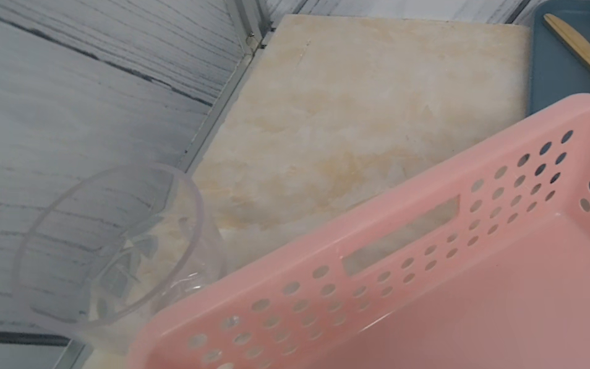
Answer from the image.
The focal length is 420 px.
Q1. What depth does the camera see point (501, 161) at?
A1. 19.0 cm

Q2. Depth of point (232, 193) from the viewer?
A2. 32.0 cm

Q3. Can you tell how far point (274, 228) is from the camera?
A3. 29.2 cm

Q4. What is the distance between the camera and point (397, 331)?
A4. 22.7 cm

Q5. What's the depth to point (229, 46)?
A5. 46.2 cm

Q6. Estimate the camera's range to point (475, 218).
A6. 21.1 cm

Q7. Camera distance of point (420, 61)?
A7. 36.0 cm

